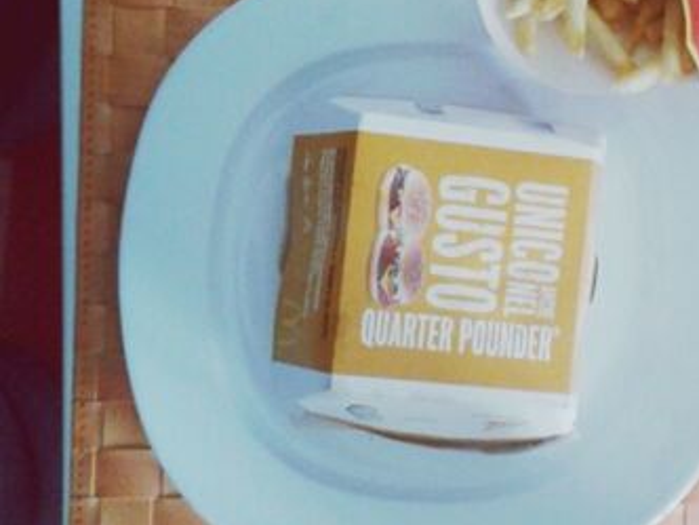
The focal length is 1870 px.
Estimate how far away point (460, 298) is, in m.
0.705
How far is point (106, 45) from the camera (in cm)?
75.9
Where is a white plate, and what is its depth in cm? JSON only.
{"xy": [234, 296], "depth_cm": 74.6}
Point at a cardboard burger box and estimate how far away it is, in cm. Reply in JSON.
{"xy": [438, 273], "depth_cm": 70.2}
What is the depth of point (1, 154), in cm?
94.8
